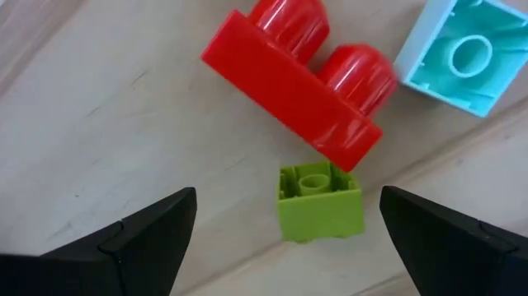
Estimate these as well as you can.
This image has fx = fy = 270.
For the fingers to point straight at the pale blue block at 457,53, how much horizontal and vertical travel is needed? Answer in millimeters. Reply in plain English.
=> 55 millimetres to the right and 56 millimetres up, then it's aligned.
What's the camera's distance to the pale blue block at 457,53? Answer in millimeters. Tell me briefly.
=> 89 millimetres or so.
Up-down offset from the TCP line to the red block at 297,78, per the wrist camera? Answer in millimeters. Tell me briefly.
=> Approximately 48 millimetres up.
What lateral offset separates the lime-green block at 318,202 from the gripper's fingertips? Answer in millimeters. Tell me briefly.
=> Best guess: 9 millimetres to the right.
